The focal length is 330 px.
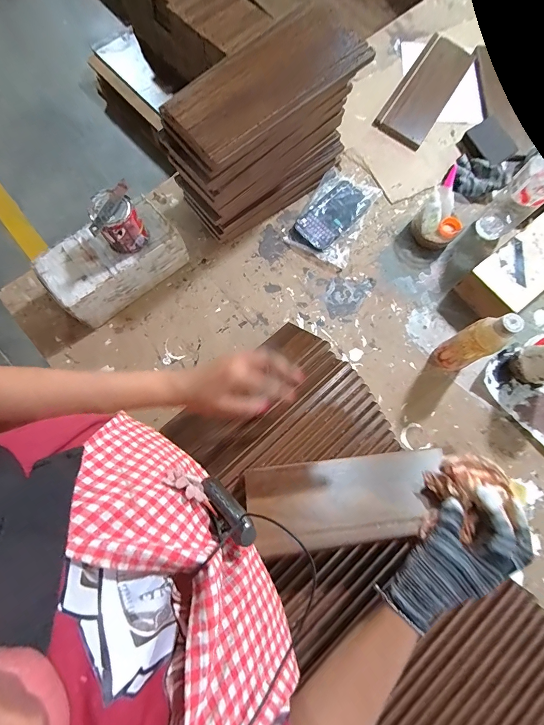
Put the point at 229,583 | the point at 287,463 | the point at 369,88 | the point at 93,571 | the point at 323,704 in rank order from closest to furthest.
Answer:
the point at 93,571, the point at 229,583, the point at 323,704, the point at 287,463, the point at 369,88

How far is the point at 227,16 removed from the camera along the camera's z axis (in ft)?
5.209

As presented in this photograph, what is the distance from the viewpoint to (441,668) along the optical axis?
418 mm

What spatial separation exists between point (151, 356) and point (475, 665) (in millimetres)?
655

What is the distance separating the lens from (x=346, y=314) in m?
0.654

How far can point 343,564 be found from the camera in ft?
1.452

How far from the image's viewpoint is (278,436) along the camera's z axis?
479 mm

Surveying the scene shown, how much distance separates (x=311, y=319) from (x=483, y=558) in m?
0.444

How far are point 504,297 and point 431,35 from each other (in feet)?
2.418

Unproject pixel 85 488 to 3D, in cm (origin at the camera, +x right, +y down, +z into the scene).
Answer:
(-12.0, 8.1, 21.2)

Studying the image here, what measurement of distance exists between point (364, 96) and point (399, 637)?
1.006 meters

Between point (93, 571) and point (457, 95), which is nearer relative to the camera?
point (93, 571)

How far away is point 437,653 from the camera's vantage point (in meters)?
0.421

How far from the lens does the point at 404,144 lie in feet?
2.495

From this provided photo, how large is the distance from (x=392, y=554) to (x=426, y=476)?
0.420ft

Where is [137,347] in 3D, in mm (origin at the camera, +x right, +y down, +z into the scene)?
(-250, -28, 613)

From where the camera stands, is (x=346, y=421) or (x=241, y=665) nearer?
(x=241, y=665)

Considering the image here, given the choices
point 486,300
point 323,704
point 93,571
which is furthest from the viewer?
point 486,300

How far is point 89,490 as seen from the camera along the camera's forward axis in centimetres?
21.2

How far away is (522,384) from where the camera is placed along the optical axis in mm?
631

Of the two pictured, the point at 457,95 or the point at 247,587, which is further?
the point at 457,95

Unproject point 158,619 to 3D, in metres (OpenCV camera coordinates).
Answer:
(-0.064, 0.146, 0.187)

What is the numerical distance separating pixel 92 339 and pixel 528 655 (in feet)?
2.664
